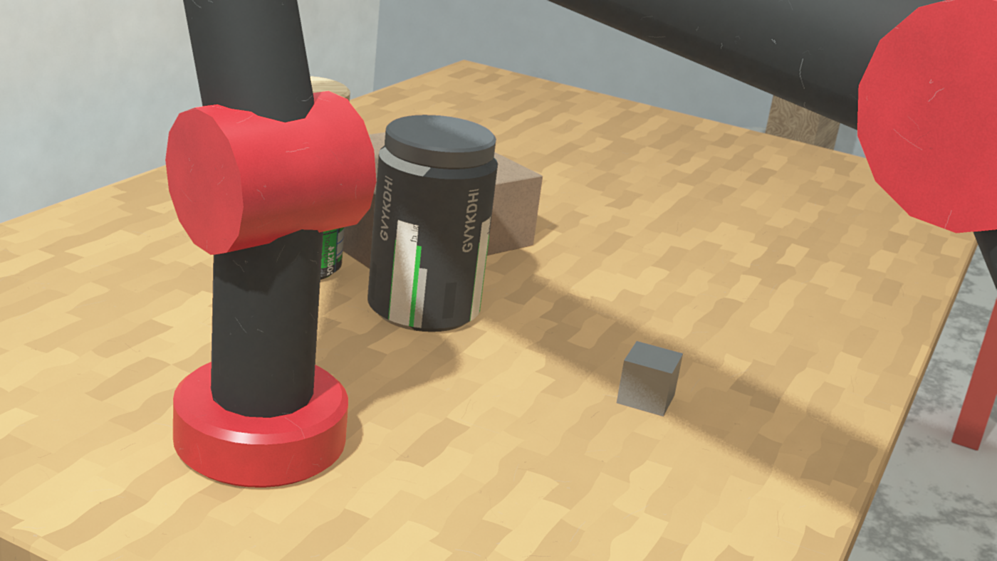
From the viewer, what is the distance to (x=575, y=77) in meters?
4.037

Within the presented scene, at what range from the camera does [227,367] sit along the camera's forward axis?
665mm

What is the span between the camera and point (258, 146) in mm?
599

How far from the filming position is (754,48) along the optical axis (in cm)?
43.9

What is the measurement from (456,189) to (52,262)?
12.57 inches

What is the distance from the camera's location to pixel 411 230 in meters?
0.832

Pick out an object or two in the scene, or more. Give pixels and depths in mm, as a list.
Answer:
- cube (649, 378): 791 mm

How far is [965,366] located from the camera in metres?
2.745

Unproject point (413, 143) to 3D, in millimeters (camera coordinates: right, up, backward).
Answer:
(-57, 92, -814)

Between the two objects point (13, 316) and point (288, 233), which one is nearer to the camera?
point (288, 233)

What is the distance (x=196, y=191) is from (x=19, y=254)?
350 millimetres

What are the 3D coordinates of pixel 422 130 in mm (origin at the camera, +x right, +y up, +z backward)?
(-53, 104, -840)

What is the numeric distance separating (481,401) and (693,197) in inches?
19.24

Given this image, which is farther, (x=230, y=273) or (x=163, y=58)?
(x=163, y=58)

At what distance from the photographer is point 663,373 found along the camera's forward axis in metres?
0.787

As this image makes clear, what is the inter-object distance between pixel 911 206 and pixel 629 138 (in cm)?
96.3

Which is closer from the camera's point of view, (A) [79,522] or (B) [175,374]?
(A) [79,522]

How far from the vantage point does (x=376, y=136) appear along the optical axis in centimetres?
105.6
